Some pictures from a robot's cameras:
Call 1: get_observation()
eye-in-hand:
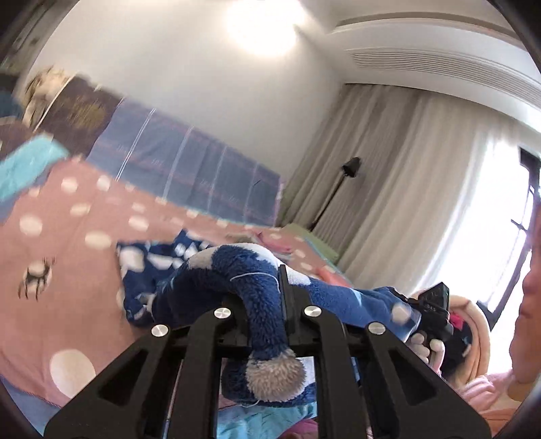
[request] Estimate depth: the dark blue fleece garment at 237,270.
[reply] The dark blue fleece garment at 237,270 appears at a camera distance of 0.10 m.
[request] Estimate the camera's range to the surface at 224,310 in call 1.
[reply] The camera is separated from the surface at 224,310 in call 1 by 0.08 m.
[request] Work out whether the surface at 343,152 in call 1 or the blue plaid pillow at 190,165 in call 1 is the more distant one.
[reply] Comparing the blue plaid pillow at 190,165 in call 1 and the surface at 343,152 in call 1, the more distant object is the surface at 343,152 in call 1.
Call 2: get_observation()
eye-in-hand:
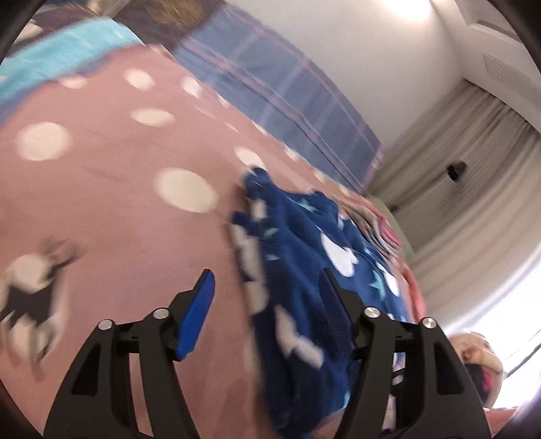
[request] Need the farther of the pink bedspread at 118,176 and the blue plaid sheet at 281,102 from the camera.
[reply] In this photo, of the pink bedspread at 118,176 and the blue plaid sheet at 281,102, the more distant one is the blue plaid sheet.
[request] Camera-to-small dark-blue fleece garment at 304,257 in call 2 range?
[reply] The small dark-blue fleece garment at 304,257 in call 2 sits 0.18 m from the camera.
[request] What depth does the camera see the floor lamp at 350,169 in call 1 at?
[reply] In camera coordinates, the floor lamp at 350,169 in call 1 has a depth of 1.45 m.
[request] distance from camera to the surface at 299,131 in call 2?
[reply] Measured from the camera, the surface at 299,131 in call 2 is 1.02 m away.
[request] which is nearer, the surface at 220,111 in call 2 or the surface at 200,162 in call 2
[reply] The surface at 220,111 in call 2 and the surface at 200,162 in call 2 differ in depth, and the closer of them is the surface at 200,162 in call 2.
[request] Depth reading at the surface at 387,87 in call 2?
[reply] The picture puts the surface at 387,87 in call 2 at a depth of 1.15 m.
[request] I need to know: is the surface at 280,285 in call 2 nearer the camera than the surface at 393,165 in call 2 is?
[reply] Yes.
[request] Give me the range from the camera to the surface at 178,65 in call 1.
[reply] The scene depth at the surface at 178,65 in call 1 is 1.10 m.
